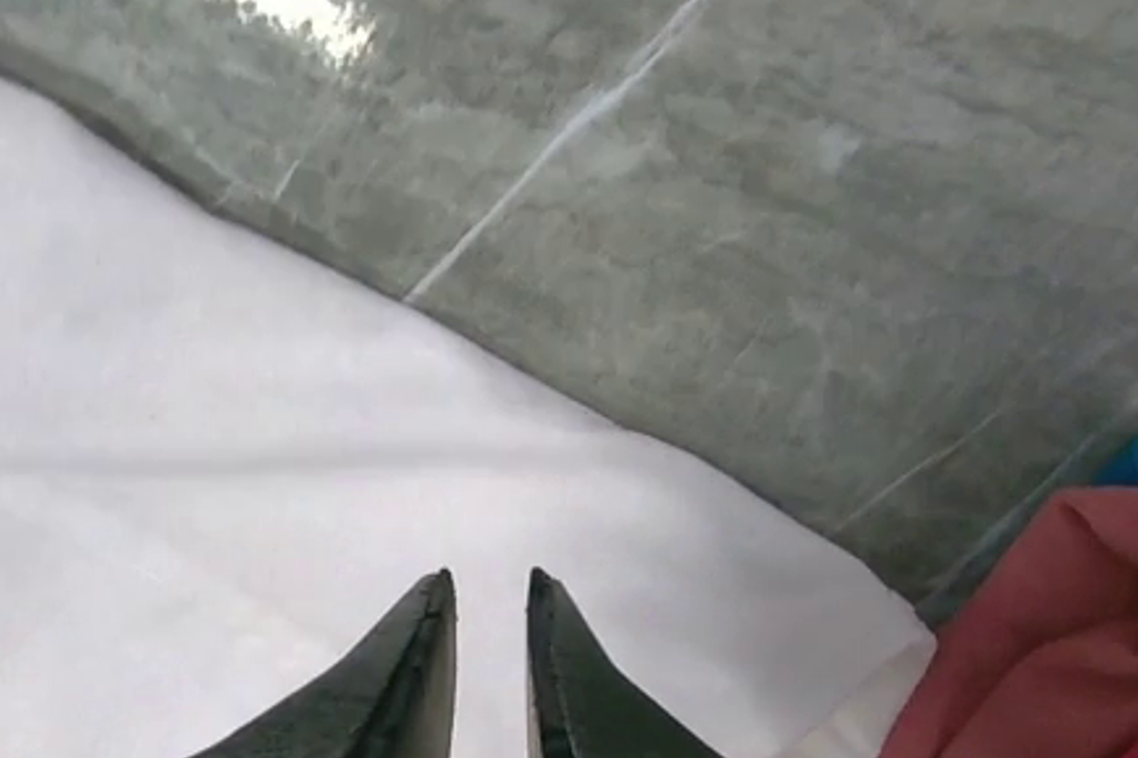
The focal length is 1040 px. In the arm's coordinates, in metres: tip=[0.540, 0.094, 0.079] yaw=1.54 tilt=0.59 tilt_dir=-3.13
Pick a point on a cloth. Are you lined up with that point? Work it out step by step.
Cloth: at (1128, 591)
Going straight down, the gripper lands at: (509, 476)
Offset right in the image ≈ 0.107 m
Offset up in the image ≈ -0.009 m
Image right, in the arm's axes = (cos(yaw), sin(yaw)) = (cos(1.54), sin(1.54)) = (0.031, 1.000)
Image up, in the arm's axes = (-sin(yaw), cos(yaw)) = (-1.000, 0.031)
Move = offset right × image right + offset up × image up = 0.107 × (0.031, 1.000) + (-0.009) × (-1.000, 0.031) = (0.012, 0.107) m
Goal = tip + move = (0.540, 0.094) + (0.012, 0.107) = (0.552, 0.201) m
Distance to move = √(0.012² + 0.107²) = 0.108 m
Lined up (within 0.02 m)? 0.108 ≥ 0.02, so no
